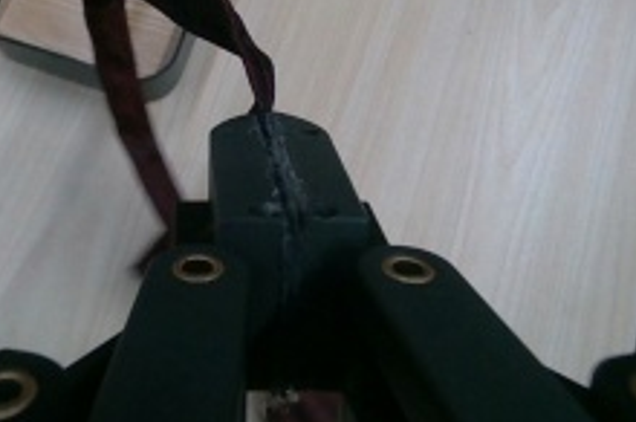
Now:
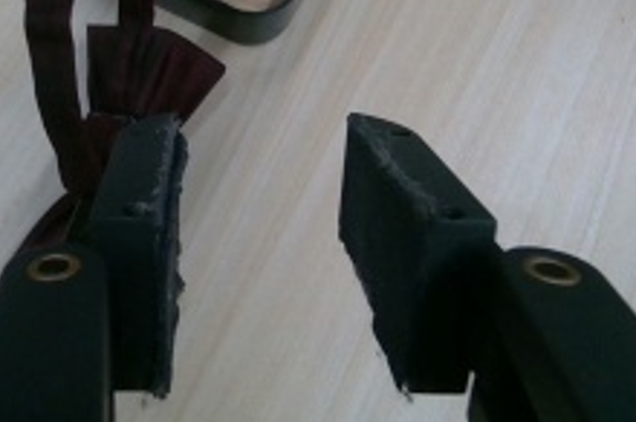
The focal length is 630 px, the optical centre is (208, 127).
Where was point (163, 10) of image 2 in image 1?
[67, 81]
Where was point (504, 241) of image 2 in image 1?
[388, 244]
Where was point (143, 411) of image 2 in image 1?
out of view
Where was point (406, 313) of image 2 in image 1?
on the gripper
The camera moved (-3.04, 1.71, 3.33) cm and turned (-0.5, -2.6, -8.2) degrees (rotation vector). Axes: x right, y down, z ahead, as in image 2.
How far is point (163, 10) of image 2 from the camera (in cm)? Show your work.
Same point in image 1: (67, 81)
Lens distortion: small
With the camera's turn undone = (67, 81) rotated by (0.5, 2.6, 8.2) degrees = (105, 58)
Parallax in x = 105 - 163 = -58 px
Pixels from centre = 105 - 208 = -103 px
Depth = (focal length · move right - pixels from centre · move ahead) / parallax = (630 · (-3.04) - (-103) · 3.33) / (-58) = (-1915.2 - (-342.99)) / (-58) = -1572.21 / (-58) = 27.1 cm
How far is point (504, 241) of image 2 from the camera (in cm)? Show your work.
Same point in image 1: (388, 244)
Lens distortion: small
With the camera's turn undone = (388, 244) rotated by (0.5, 2.6, 8.2) degrees = (400, 267)
Parallax in x = 400 - 504 = -104 px
Pixels from centre = 400 - 208 = 192 px
Depth = (focal length · move right - pixels from centre · move ahead) / parallax = (630 · (-3.04) - 192 · 3.33) / (-104) = (-1915.2 - 639.36) / (-104) = -2554.56 / (-104) = 24.6 cm
